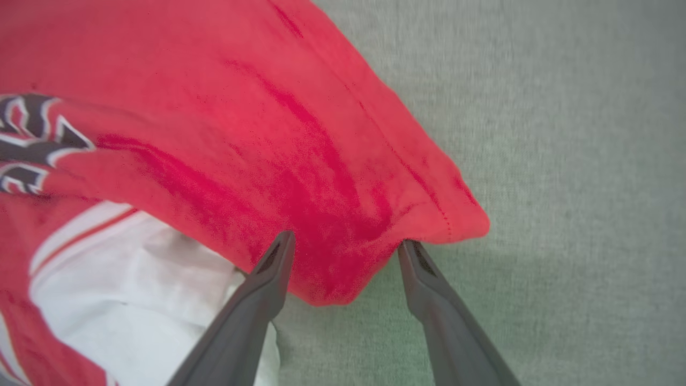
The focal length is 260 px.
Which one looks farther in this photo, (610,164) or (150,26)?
(150,26)

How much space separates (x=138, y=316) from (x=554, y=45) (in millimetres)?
232

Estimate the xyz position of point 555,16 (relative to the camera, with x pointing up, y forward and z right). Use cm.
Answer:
(9.5, 13.8, 11.5)

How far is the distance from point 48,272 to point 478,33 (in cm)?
22.9

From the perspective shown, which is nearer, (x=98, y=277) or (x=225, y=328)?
(x=225, y=328)

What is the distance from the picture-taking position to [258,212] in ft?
0.431

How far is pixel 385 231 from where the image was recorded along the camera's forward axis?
0.121 meters

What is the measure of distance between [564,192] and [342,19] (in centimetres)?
14.3

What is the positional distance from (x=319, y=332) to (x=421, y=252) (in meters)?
0.064

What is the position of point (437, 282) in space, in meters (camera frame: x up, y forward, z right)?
(-0.027, 0.080, 0.029)

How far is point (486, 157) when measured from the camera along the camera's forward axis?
12.6cm

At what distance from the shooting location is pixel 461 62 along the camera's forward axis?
0.136 meters

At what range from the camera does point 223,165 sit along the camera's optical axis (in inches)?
5.30

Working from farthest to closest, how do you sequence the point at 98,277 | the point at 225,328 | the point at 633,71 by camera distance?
1. the point at 633,71
2. the point at 98,277
3. the point at 225,328

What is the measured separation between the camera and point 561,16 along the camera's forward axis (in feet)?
0.453

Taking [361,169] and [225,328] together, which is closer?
[225,328]

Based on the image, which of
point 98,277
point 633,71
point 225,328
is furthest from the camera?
point 633,71

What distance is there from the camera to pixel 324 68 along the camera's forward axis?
0.464ft

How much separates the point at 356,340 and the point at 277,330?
0.037 m

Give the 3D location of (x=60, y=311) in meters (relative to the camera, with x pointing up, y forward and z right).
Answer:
(-0.047, 0.100, -0.112)

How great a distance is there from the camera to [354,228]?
128 mm

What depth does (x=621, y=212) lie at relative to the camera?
115mm

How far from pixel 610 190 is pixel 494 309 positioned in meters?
0.077
